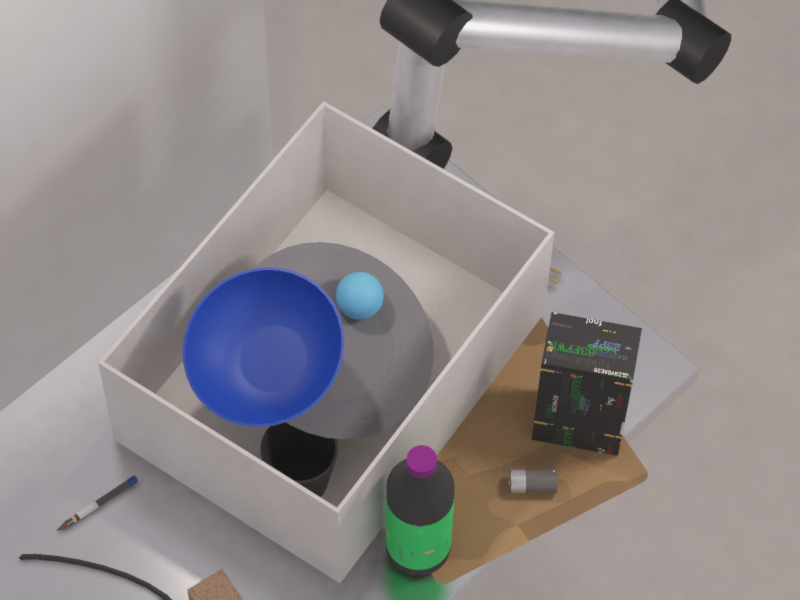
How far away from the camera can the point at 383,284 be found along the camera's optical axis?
8.311 feet

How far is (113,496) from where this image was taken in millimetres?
2483

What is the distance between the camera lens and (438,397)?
2.400m

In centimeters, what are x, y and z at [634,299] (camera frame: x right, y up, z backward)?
(35.6, 0.1, -352.6)

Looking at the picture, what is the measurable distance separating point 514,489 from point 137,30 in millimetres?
697

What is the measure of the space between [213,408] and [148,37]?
545 mm

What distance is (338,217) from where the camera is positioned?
2.671m

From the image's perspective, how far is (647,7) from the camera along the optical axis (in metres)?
3.814

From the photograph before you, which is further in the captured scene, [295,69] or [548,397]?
[295,69]

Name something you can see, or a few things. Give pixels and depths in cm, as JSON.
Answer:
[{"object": "battery", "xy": [533, 481], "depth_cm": 247.5}, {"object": "box", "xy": [585, 383], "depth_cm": 239.9}]

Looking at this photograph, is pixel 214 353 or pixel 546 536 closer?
pixel 214 353

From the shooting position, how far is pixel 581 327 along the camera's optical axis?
94.64 inches

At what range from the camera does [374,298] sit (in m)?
2.478

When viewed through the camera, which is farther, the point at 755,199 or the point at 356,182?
the point at 755,199

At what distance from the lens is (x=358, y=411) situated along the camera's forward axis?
246.4cm

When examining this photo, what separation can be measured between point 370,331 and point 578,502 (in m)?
0.290

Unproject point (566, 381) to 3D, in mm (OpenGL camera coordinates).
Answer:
(172, -84, -2403)

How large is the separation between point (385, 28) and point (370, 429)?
42.3 centimetres
